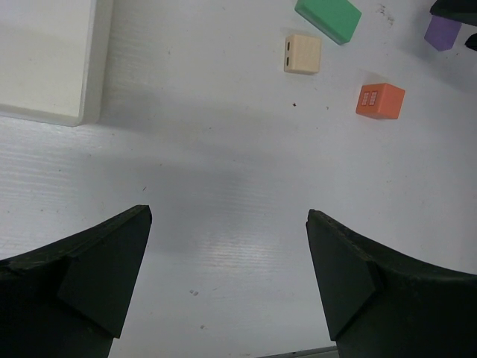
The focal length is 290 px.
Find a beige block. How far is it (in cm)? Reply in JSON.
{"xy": [302, 54], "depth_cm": 25.5}
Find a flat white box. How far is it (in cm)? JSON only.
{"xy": [45, 60], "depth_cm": 19.6}
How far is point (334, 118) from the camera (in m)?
0.30
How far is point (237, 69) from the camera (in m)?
0.25
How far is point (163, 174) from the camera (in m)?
0.24
